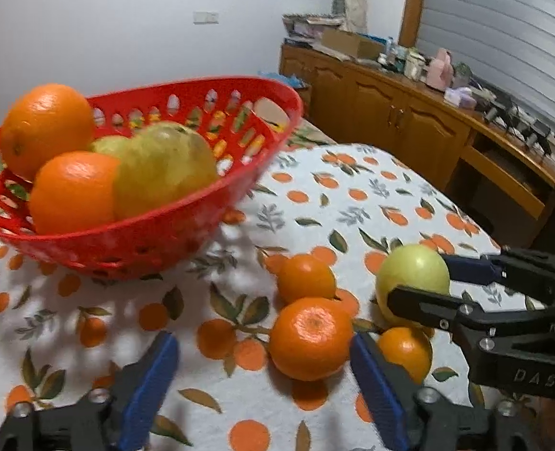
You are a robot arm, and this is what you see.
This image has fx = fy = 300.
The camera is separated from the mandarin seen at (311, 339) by 5.2 inches.
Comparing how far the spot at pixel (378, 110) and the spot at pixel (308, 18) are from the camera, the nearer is the spot at pixel (378, 110).
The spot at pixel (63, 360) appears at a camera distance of 5.2 inches.
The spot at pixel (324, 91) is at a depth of 67.6 inches.
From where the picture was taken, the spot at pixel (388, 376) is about 3.1 inches away.
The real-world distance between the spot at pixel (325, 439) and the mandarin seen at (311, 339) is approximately 2.3 inches.
